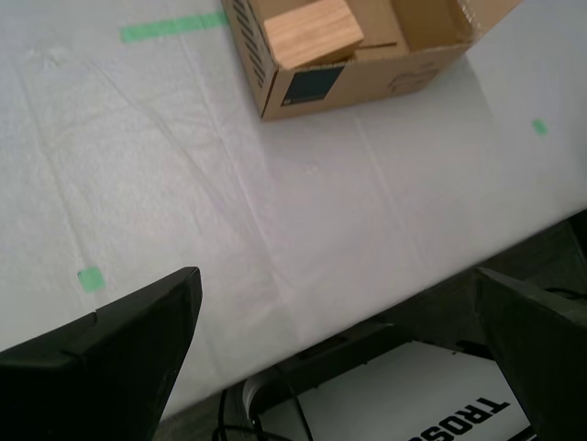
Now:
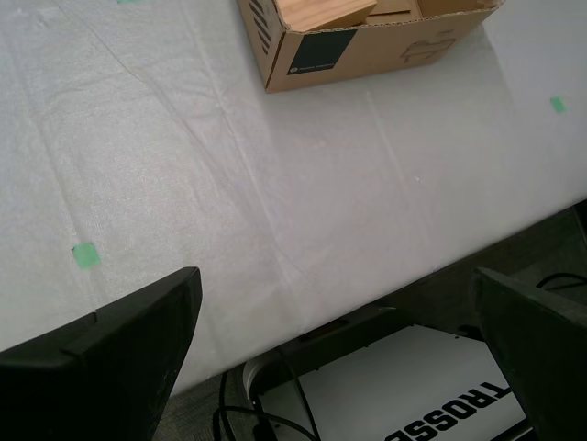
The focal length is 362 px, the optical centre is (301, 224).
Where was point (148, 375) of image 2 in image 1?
on the gripper
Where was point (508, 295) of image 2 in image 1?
on the gripper
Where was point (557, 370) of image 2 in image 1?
on the gripper
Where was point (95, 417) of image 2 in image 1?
on the gripper
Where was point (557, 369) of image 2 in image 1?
on the gripper
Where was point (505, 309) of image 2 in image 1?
on the gripper
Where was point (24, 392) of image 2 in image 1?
on the gripper
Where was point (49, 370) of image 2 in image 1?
on the gripper
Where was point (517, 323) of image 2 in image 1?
on the gripper
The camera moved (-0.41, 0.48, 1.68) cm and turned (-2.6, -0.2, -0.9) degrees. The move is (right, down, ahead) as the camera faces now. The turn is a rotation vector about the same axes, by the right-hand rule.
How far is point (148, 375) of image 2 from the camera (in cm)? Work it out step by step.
In image 1: it moves with the camera, so can't triangulate
Depth ≈ 7.7 cm
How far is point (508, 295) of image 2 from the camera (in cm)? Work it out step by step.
In image 1: it moves with the camera, so can't triangulate
Depth ≈ 8.8 cm
